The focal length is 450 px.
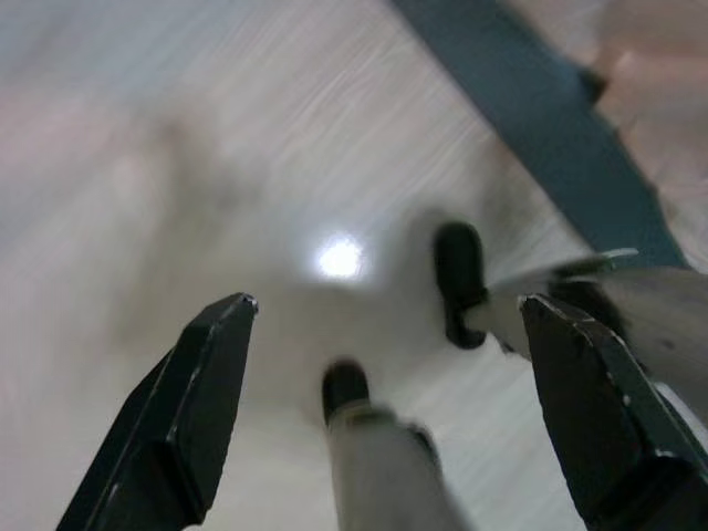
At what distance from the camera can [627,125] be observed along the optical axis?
0.583 meters

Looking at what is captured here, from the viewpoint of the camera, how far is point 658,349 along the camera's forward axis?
269mm

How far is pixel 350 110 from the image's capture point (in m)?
0.641

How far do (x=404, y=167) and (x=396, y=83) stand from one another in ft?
0.403

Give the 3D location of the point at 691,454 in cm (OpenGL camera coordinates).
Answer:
(4.8, -2.7, -6.4)

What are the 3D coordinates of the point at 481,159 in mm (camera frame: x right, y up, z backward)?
(184, 160, -670)

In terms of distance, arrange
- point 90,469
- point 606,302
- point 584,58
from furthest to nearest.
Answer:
point 584,58 → point 606,302 → point 90,469

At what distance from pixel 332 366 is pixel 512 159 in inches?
15.98

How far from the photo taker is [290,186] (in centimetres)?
63.2

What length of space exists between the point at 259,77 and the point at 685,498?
656mm

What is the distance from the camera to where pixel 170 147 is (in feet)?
1.997

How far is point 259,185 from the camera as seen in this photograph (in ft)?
2.058

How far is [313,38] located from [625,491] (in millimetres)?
673

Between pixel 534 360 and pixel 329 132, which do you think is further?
pixel 329 132

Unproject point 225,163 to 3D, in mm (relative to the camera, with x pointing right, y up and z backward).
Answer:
(-185, 144, -622)

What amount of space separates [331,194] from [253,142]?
129 mm

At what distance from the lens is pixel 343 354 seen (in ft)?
2.173

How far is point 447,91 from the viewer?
25.87 inches

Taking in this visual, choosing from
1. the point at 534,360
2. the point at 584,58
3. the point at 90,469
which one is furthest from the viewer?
the point at 584,58

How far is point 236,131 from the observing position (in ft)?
2.039

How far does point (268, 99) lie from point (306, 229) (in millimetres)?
190

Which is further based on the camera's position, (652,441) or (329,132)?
(329,132)

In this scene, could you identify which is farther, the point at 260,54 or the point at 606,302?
the point at 260,54
